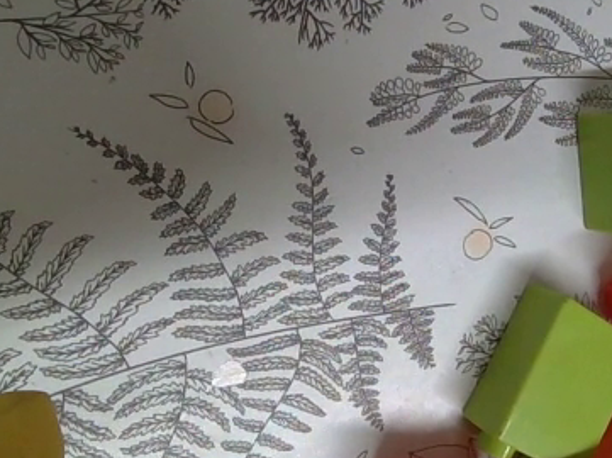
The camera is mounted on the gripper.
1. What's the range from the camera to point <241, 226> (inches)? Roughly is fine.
6 in
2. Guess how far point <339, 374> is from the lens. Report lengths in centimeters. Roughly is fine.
16 cm
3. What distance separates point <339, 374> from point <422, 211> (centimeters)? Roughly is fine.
4 cm
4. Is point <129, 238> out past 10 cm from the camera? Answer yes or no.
Yes
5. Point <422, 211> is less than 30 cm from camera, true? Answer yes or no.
Yes
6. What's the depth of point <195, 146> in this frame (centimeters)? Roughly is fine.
14 cm
